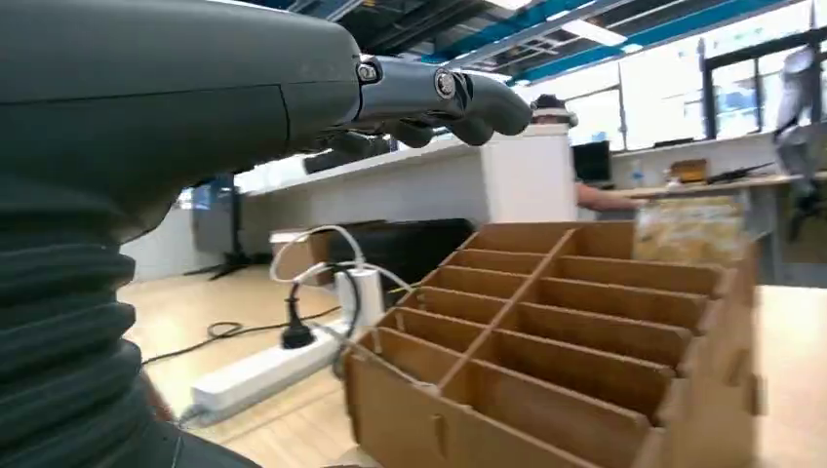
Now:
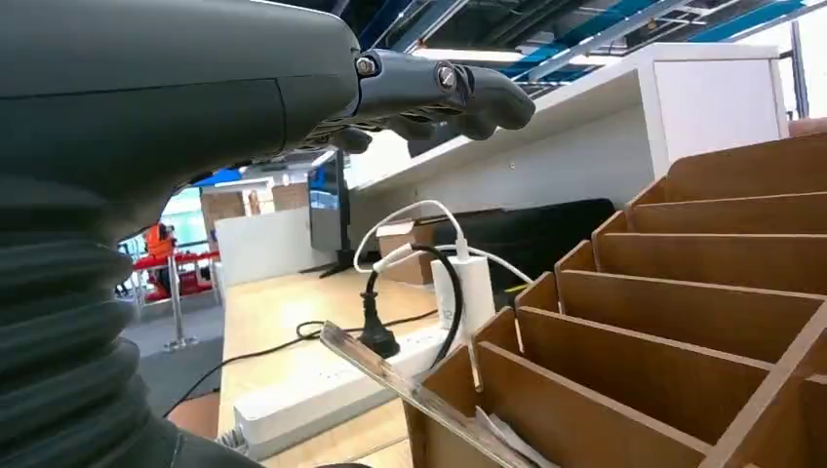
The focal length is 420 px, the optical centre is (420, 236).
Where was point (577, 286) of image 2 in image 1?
[430, 295]
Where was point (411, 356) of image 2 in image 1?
[324, 343]
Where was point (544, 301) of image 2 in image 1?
[413, 304]
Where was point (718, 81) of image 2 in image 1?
[530, 150]
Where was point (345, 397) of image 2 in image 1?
[280, 373]
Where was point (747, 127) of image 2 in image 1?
[549, 180]
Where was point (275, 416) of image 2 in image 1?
[232, 389]
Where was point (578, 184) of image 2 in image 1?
[446, 205]
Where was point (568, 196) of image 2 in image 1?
[438, 214]
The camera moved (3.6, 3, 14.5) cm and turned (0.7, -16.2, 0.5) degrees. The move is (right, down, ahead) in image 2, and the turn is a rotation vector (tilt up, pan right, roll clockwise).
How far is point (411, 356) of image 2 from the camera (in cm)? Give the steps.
Match in image 1: (324, 343)
Lens distortion: small
With the camera's turn undone = (324, 343) rotated by (-0.7, 16.2, -0.5) degrees = (445, 346)
Parallax in x = 445 - 411 = 34 px
Pixels from centre = 445 - 420 = 25 px
Depth = (focal length * move right - pixels from centre * move ahead) / parallax = (420 * 3.6 - 25 * 14.5) / 34 = (1512 - 362.5) / 34 = 1149.5 / 34 = 33.8 cm
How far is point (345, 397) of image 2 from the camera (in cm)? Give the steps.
Match in image 1: (280, 373)
Lens distortion: small
With the camera's turn undone = (280, 373) rotated by (-0.7, 16.2, -0.5) degrees = (404, 372)
Parallax in x = 404 - 345 = 59 px
Pixels from centre = 404 - 420 = -16 px
Depth = (focal length * move right - pixels from centre * move ahead) / parallax = (420 * 3.6 - (-16) * 14.5) / 59 = (1512 - (-232)) / 59 = 1744 / 59 = 29.6 cm
